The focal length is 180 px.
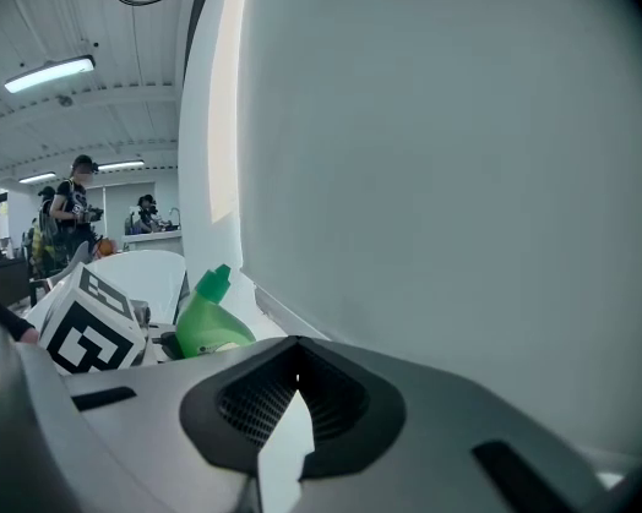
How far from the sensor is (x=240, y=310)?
0.58 m

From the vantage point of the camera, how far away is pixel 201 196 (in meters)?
0.46

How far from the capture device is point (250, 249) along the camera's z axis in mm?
489

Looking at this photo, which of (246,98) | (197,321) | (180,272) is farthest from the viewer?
(180,272)

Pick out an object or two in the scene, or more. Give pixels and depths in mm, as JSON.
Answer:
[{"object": "bottle", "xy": [210, 322], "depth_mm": 155}]

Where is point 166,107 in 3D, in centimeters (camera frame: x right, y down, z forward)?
(-228.0, -229.0, 172.1)

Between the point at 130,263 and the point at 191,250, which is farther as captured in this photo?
the point at 130,263

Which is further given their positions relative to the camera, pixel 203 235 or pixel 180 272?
pixel 180 272

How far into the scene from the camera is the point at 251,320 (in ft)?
1.98

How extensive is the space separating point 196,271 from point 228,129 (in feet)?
1.51

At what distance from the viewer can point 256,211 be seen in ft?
1.41

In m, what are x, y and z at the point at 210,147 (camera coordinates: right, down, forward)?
(-0.326, -0.330, 0.443)

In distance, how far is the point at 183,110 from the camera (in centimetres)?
45.2

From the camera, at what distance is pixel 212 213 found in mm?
482

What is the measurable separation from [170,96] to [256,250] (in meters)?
2.90

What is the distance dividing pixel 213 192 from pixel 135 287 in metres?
0.73

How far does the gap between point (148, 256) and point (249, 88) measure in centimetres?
105.7

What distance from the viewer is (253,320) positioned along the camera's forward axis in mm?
606
